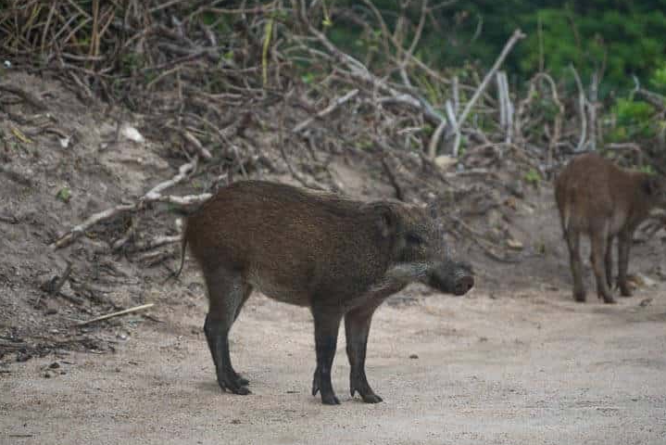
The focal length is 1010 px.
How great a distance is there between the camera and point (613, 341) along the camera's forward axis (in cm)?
780

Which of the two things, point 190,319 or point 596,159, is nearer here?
point 190,319

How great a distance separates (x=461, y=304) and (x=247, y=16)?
15.3 ft

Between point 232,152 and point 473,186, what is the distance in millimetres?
3287

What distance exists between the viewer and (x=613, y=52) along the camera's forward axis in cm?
1581

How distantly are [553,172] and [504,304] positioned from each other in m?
3.83

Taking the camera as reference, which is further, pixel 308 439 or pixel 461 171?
pixel 461 171

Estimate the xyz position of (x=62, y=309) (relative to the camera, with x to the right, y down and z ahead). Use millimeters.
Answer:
(-1964, 630, 7338)

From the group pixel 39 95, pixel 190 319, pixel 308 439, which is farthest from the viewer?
pixel 39 95

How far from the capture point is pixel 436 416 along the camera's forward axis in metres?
5.33

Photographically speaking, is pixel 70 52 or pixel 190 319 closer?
pixel 190 319

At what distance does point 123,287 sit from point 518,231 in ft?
17.6

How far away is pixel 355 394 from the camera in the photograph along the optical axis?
617 centimetres

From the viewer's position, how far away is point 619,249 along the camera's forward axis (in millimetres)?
11024

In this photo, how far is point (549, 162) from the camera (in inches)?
518

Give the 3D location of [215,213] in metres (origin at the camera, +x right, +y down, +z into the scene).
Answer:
(-0.73, -0.05, 6.24)

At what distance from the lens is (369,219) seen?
19.8ft

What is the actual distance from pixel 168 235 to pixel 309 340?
1.76 m

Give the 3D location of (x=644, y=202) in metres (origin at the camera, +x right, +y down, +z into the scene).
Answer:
(3.48, -0.22, 11.19)

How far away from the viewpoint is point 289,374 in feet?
22.0

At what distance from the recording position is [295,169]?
414 inches

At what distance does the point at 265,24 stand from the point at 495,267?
12.7 feet

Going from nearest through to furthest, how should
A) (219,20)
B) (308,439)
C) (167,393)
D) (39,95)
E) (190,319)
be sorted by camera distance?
(308,439)
(167,393)
(190,319)
(39,95)
(219,20)
